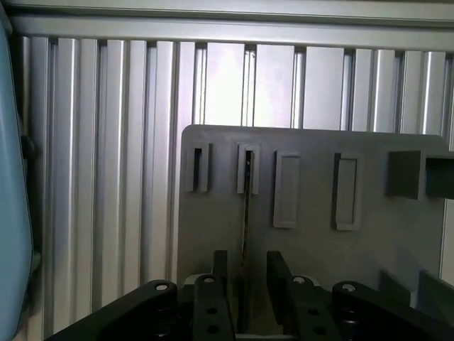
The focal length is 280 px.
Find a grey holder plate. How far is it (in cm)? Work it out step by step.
Location: (322, 209)
Edges: (179, 226), (442, 237)
Span in pixels = √((442 - 179)² + (237 - 226)²) = 263 px
Actual span ≈ 20.8 cm
Distance from the camera = focal length × actual span / span in pixels = 280 × 20.8 / 263 = 22.1 cm
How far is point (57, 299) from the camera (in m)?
0.230
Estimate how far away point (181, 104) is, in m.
0.225
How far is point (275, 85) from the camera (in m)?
0.223
